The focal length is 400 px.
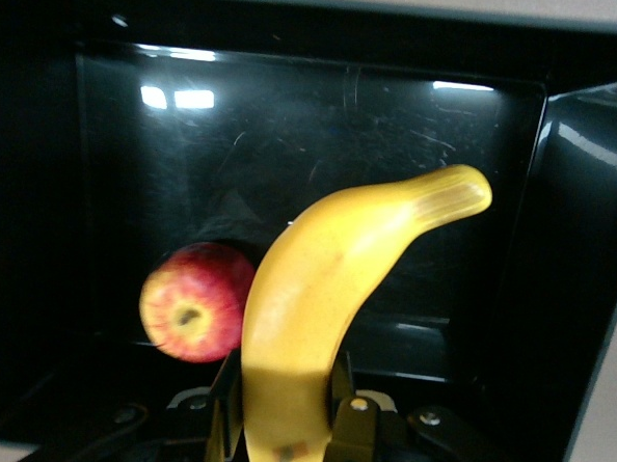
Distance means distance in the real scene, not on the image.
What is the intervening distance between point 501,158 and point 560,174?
37 mm

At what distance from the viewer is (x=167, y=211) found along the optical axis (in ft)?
0.941

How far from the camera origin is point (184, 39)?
0.796 feet

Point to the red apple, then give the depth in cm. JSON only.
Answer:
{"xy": [194, 300], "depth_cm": 23.2}

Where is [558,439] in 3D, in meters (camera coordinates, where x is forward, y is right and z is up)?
(0.208, 0.132, -0.110)

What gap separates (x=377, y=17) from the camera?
16.0cm

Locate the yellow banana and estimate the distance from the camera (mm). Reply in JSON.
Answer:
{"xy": [332, 282], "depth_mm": 130}

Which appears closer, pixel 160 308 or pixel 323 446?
pixel 323 446

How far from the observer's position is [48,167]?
0.824 ft

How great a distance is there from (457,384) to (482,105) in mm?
203

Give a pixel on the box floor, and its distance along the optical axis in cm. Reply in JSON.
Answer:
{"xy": [416, 158], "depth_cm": 26.2}

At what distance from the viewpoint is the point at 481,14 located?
0.491ft

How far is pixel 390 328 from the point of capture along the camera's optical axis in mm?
296

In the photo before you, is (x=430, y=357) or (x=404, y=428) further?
(x=430, y=357)

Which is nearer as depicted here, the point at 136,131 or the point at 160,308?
the point at 160,308

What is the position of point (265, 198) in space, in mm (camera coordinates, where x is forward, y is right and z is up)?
(278, -30, 22)

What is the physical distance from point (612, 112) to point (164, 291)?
25.5 cm

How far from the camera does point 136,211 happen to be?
0.289 meters

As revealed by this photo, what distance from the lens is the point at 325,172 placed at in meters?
0.270

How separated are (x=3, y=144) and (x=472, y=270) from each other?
0.296 meters
